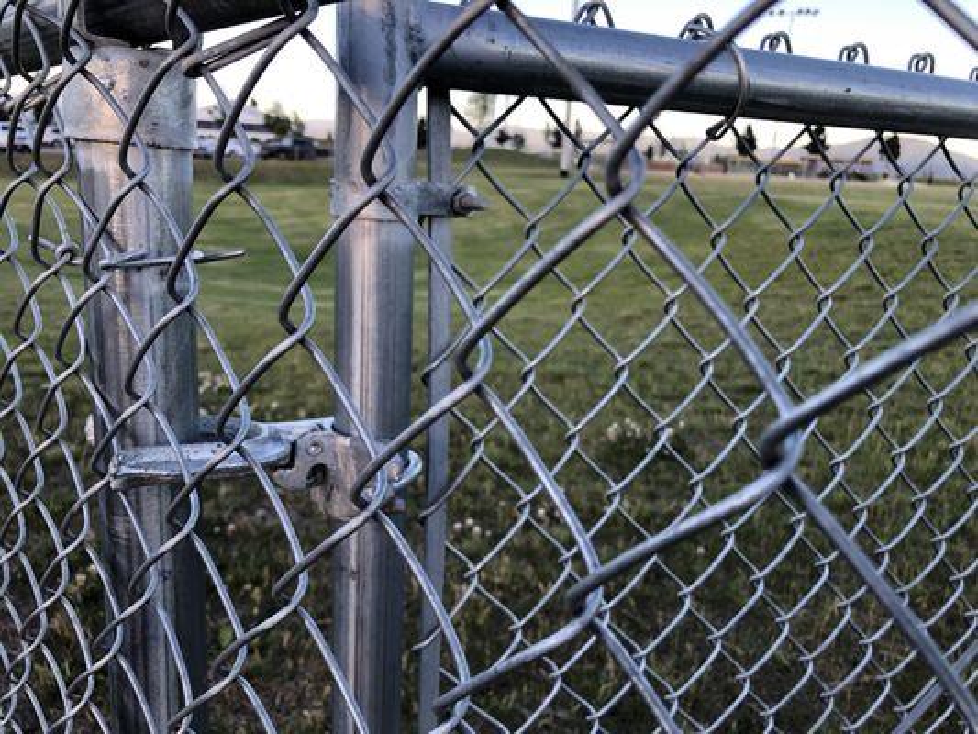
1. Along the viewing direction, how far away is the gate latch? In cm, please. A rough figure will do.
~82 centimetres
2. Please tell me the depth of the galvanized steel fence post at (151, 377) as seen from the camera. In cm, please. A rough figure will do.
~89 centimetres
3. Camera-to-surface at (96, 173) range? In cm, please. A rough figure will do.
~89 centimetres
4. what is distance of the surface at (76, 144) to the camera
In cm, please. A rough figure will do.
~90 centimetres
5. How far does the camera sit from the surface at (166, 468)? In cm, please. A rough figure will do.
~87 centimetres
